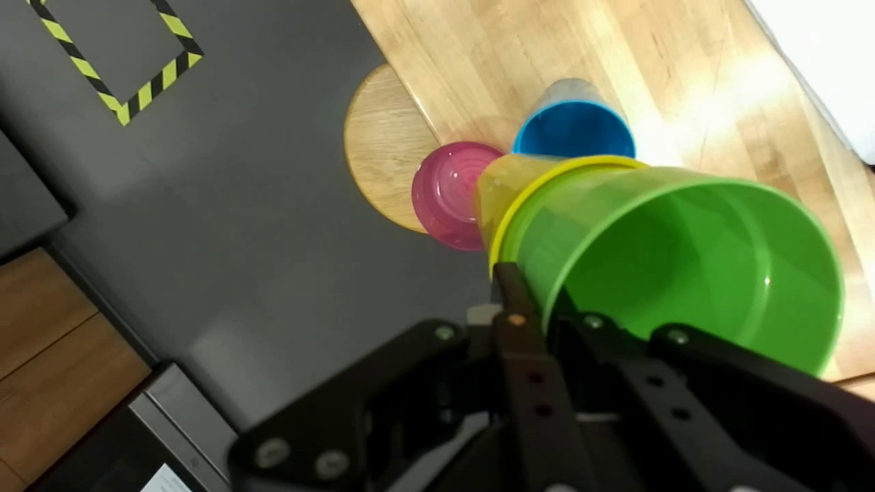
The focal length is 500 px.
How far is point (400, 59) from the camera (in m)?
0.512
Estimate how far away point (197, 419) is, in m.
2.463
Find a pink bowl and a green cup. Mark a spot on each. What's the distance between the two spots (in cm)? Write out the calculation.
Pink bowl: at (454, 165), depth ≈ 54.5 cm
Green cup: at (672, 244), depth ≈ 21.4 cm
Gap across the image ≈ 12.1 cm
Depth gap = 54.5 - 21.4 = 33.1 cm
Straight-line distance = sqrt(gap across the image^2 + depth gap^2) = sqrt(12.1^2 + 33.1^2) = 35.2 cm
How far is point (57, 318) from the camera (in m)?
2.141
